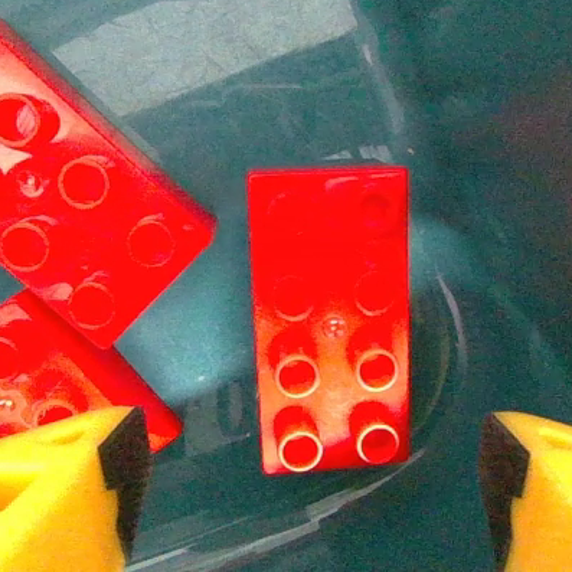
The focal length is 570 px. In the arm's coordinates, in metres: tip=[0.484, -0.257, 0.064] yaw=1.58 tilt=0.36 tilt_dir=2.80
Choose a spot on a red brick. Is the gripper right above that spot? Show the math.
Red brick: pixel (327, 313)
Spot straight below the gripper: (301, 390)
Error right in the image ≈ 0.005 m
Error up in the image ≈ 0.016 m
Image right, in the arm's axes = (cos(yaw), sin(yaw)) = (cos(1.58), sin(1.58)) = (-0.009, 1.000)
Image up, in the arm's axes = (-sin(yaw), cos(yaw)) = (-1.000, -0.009)
Move = error right × image right + error up × image up = 0.005 × (-0.009, 1.000) + 0.016 × (-1.000, -0.009) = (-0.016, 0.005) m
New position = tip + move = (0.484, -0.257) + (-0.016, 0.005) = (0.468, -0.252) m
Distance to move = √((-0.016)² + 0.005²) = 0.017 m
Lined up (within 0.02 m)? 0.017 < 0.02, so yes
